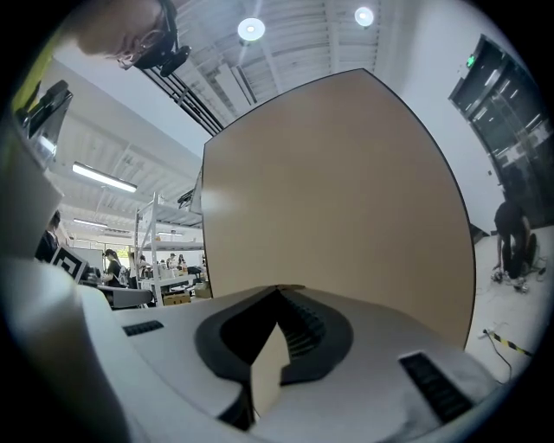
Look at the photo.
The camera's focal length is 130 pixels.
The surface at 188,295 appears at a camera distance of 1.223 m.
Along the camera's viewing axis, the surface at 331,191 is 0.321 m out.
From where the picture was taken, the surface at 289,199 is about 0.367 m away.
